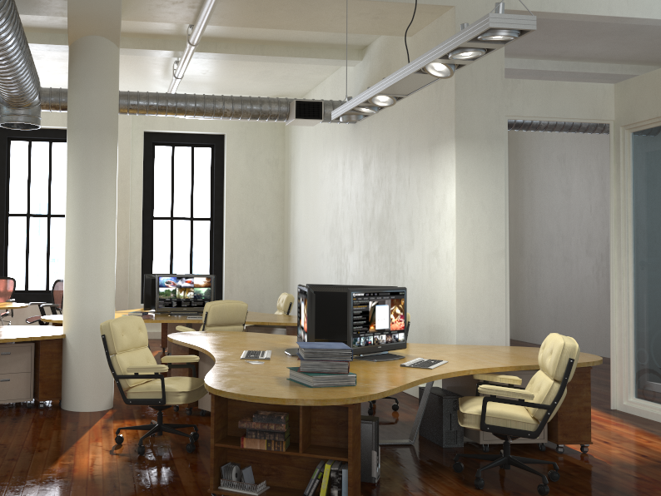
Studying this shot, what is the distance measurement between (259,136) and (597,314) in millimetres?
6663

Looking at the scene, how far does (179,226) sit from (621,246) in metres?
15.3

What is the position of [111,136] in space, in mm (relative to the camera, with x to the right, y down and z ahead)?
(-2173, -1119, 7112)

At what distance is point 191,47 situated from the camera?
8.52 m

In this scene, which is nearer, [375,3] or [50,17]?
[375,3]

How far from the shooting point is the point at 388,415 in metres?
7.47

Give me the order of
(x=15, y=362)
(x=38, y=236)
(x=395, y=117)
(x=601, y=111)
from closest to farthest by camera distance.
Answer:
1. (x=15, y=362)
2. (x=601, y=111)
3. (x=395, y=117)
4. (x=38, y=236)

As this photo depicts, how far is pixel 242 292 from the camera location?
14.1 meters

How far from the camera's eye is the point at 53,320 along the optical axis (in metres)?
8.59

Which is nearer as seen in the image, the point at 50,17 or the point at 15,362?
the point at 15,362

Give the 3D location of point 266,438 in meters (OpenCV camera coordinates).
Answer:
(-0.38, 1.12, 4.38)

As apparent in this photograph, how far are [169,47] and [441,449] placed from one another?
20.4 ft

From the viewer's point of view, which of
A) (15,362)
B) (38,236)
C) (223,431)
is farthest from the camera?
(38,236)

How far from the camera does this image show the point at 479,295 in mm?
7903

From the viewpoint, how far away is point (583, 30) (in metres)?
9.91

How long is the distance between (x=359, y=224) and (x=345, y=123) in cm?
147

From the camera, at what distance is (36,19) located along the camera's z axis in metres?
8.56

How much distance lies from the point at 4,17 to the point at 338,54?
18.1 feet

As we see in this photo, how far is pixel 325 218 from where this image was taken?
11896 mm

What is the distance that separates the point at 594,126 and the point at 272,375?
8399 mm

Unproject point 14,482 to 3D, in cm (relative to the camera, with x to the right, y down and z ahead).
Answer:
(-207, 156, 465)

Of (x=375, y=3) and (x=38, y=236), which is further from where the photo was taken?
(x=38, y=236)

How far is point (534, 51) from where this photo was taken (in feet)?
35.4
